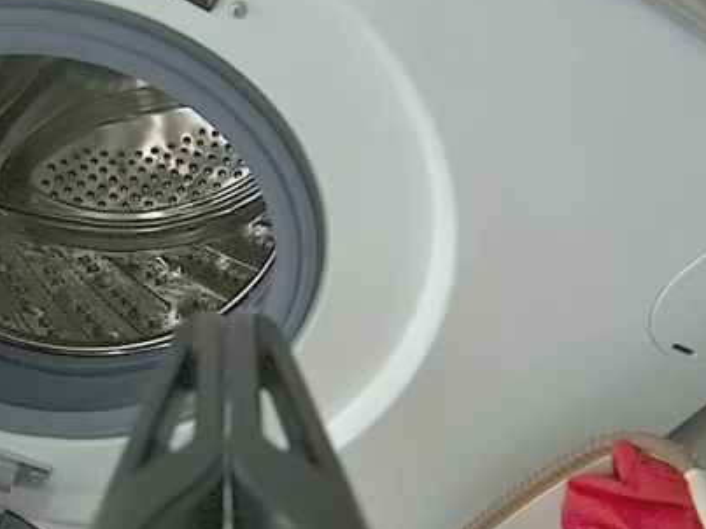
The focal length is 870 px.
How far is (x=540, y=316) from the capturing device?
57.0 cm

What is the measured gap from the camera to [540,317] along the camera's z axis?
0.57m

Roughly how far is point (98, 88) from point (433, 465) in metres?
0.48

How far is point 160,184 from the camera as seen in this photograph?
91.0 centimetres

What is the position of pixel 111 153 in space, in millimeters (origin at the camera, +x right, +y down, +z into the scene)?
(-255, -118, 880)

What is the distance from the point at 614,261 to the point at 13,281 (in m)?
0.57

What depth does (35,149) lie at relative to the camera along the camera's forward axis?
0.87m

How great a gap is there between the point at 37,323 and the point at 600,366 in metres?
0.43

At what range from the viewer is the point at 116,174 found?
2.938ft

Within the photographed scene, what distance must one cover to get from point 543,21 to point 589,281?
179 millimetres

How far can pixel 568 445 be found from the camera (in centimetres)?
65.7

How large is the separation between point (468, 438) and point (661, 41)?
0.30 m

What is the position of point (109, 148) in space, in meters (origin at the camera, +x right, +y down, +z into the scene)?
(-0.256, -0.123, 0.878)

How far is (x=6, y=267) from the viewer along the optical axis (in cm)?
84.6

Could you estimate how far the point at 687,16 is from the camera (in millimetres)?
464

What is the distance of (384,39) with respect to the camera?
0.43m

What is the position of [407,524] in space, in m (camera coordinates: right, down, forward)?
(0.040, 0.207, 0.700)
